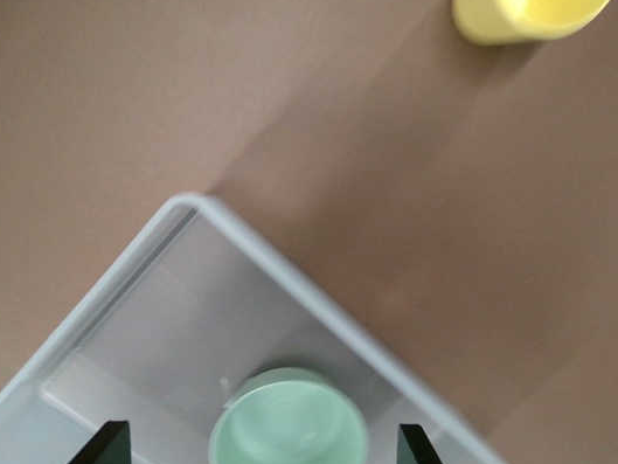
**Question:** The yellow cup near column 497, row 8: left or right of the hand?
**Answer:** Right.

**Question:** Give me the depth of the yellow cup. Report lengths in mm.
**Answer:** 271 mm.

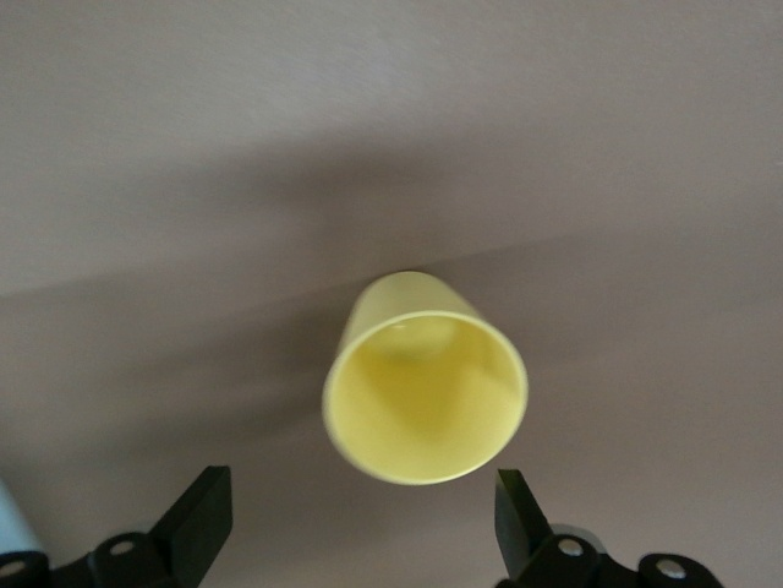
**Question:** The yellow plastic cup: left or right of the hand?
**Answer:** Right.

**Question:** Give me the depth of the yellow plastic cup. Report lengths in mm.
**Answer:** 244 mm.

